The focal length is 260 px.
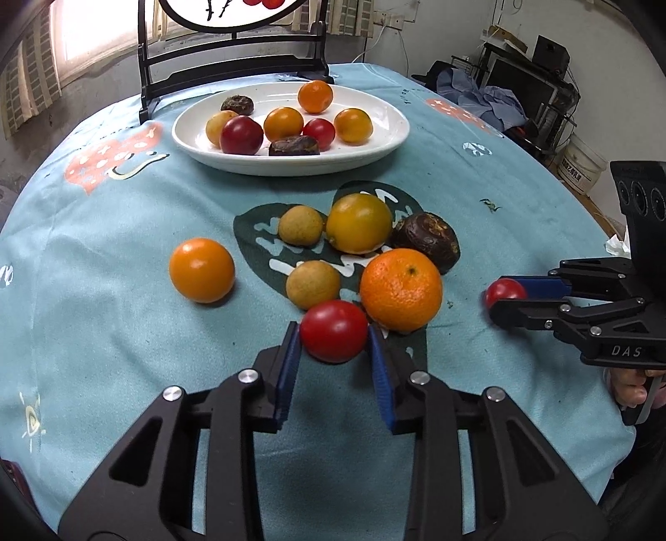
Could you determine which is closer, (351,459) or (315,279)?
(351,459)

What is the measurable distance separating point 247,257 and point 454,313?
13.3 cm

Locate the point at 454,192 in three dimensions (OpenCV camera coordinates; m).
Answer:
(0.120, -0.070, 0.225)

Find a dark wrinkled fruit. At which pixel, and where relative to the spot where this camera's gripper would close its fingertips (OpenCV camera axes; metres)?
[429,239], offset (0.060, -0.050, 0.019)

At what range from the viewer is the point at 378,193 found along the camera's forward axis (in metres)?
0.205

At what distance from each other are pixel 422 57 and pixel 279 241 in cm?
150.7

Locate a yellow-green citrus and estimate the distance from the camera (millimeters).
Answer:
(359, 223), 145 millimeters

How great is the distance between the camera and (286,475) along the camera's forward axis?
8.3cm

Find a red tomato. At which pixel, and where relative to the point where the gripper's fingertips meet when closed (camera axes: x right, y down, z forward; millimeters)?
[333, 329], offset (0, -7, -23)

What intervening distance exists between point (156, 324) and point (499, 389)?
0.164 meters

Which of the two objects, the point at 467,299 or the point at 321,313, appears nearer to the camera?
the point at 321,313

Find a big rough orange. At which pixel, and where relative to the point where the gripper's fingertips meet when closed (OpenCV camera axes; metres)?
[401,289], offset (0.032, -0.023, -0.014)

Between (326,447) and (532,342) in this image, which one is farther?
(532,342)

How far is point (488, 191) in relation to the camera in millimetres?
237

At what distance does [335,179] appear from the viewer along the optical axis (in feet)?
0.684

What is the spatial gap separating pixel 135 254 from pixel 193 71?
405 mm

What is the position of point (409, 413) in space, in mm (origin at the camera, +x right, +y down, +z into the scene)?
(24, 46, 67)

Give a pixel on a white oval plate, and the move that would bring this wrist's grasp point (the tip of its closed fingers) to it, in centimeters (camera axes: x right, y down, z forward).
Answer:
(291,167), offset (-2.9, -10.3, 3.9)

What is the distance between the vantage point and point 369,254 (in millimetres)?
165

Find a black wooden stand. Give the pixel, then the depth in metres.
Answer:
(234, 66), 0.348 metres

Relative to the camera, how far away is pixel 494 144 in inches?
13.21

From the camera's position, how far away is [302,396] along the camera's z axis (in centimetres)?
10.8

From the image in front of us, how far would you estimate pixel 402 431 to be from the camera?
6.6 centimetres
